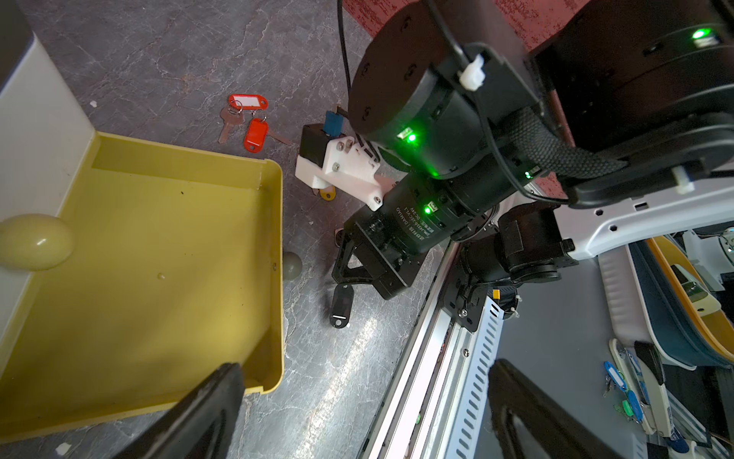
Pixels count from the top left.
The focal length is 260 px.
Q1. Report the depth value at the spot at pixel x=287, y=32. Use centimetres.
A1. 42.1 centimetres or so.

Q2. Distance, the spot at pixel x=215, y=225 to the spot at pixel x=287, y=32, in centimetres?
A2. Around 33.2 centimetres, point to point.

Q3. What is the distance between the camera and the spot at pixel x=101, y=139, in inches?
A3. It's 8.2 inches away.

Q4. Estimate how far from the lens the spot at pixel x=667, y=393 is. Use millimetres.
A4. The spot at pixel x=667, y=393 sits about 485 millimetres away.

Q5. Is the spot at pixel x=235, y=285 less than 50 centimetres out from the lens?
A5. Yes

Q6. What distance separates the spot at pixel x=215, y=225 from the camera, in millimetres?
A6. Estimated at 275 millimetres.

